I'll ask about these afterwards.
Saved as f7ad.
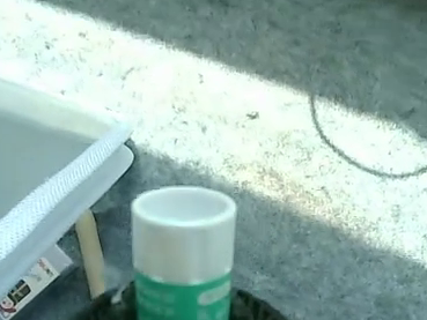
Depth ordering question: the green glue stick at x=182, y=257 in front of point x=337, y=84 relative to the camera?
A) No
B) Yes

B)

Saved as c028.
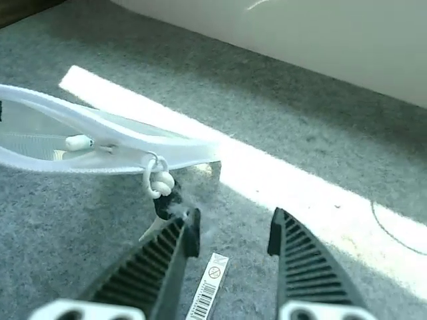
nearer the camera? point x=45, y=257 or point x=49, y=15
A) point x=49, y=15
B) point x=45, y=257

B)

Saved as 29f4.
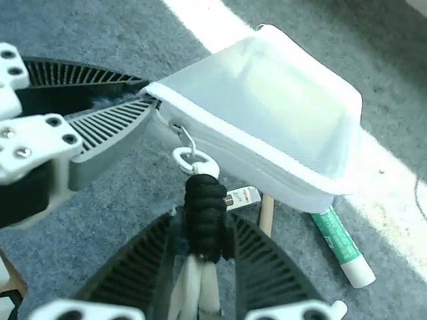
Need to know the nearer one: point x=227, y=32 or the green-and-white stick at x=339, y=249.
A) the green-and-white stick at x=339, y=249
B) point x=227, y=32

A)

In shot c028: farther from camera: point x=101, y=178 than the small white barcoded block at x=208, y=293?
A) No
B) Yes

B)

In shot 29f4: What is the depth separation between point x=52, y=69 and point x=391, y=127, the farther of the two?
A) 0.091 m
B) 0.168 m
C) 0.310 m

B)

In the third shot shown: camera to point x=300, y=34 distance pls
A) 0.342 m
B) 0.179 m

A)

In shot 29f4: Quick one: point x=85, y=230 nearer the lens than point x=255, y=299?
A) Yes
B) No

B)

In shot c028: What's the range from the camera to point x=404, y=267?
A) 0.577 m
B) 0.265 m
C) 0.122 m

B)

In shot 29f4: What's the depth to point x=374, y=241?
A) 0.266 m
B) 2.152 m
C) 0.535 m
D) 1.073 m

A)

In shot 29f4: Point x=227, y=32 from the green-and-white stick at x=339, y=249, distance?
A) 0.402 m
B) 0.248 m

B)

